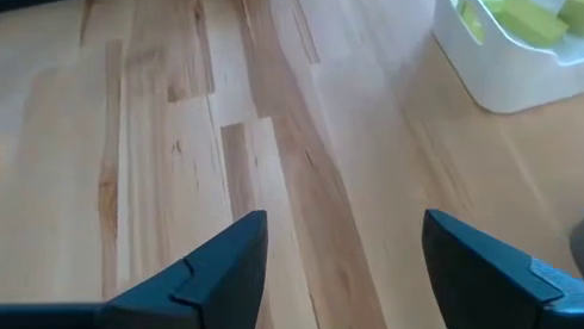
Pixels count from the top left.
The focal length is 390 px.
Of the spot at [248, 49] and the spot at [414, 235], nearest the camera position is the spot at [414, 235].
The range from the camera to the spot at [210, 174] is 0.317 meters.
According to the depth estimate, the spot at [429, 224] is 0.100 meters from the camera.
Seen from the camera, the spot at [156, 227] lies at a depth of 0.299 meters.
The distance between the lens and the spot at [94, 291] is 0.280 meters.
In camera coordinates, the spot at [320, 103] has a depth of 0.342 meters.
